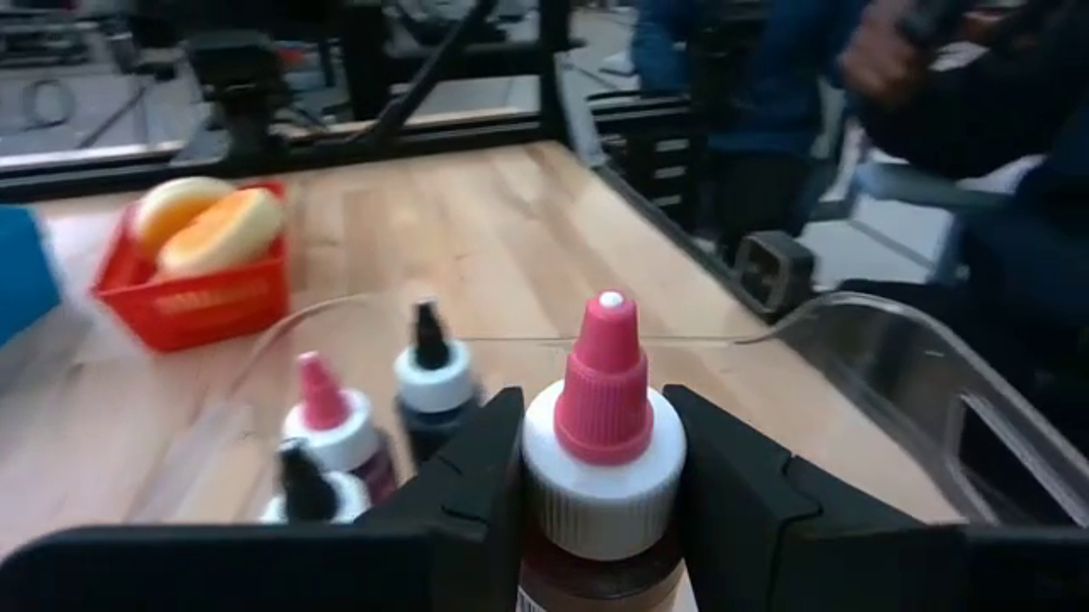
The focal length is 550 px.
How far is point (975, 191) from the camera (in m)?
0.715
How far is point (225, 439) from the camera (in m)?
0.304
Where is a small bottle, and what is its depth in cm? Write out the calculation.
Location: (433, 366)
Edges: (399, 389), (470, 370)
Apparent span = sqrt((470 - 399)^2 + (389 - 370)^2) = 73 px
Real span ≈ 2.5 cm
Distance = focal length * real span / apparent span = 550 * 2.5 / 73 = 18.8 cm
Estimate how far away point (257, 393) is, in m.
0.334
